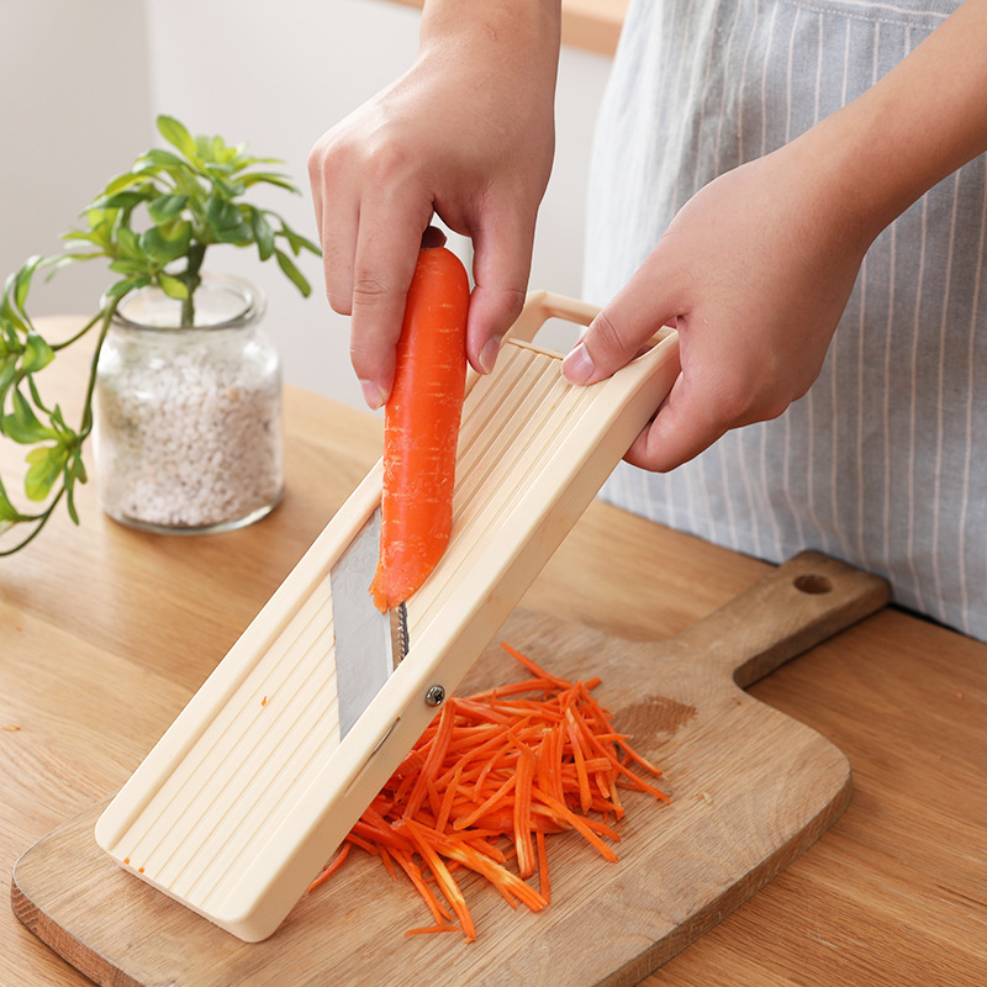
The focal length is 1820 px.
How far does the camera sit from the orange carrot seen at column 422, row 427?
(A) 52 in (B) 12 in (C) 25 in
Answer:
C
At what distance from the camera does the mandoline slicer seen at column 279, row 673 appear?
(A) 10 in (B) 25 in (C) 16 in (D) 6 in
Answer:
B
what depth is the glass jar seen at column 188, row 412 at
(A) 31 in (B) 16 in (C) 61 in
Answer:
A
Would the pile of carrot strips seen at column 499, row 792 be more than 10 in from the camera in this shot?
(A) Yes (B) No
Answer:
A
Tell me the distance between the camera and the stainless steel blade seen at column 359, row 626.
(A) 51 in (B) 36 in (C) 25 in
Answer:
C
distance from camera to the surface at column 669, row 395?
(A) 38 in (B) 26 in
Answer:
B
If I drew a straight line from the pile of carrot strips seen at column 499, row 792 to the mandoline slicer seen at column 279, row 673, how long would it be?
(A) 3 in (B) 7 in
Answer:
A
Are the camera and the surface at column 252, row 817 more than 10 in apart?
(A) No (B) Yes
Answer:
B
